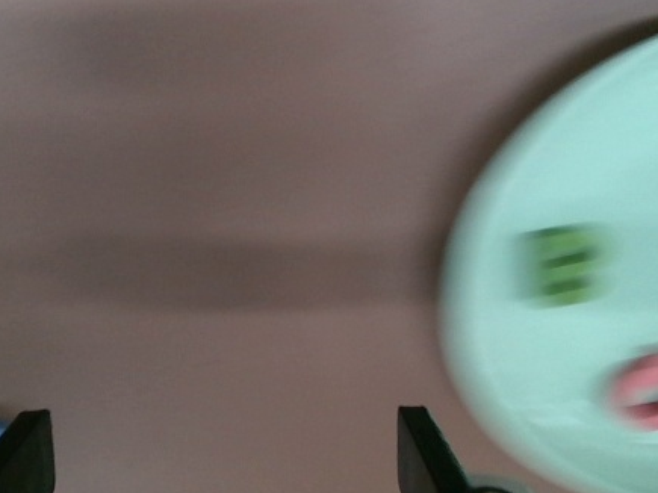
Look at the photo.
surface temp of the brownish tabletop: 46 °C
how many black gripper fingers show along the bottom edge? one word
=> Two
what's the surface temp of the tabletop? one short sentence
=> The tabletop's surface temp is 46 °C.
My fingers vs the mint plate @ (623, 341): how far apart, left to right? Reply in plain English.
=> About 16.0 centimetres to the right.
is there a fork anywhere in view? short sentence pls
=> No, there's no fork in view.
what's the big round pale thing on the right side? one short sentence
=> It looks like a mint-green plate, partly cut off by the frame.
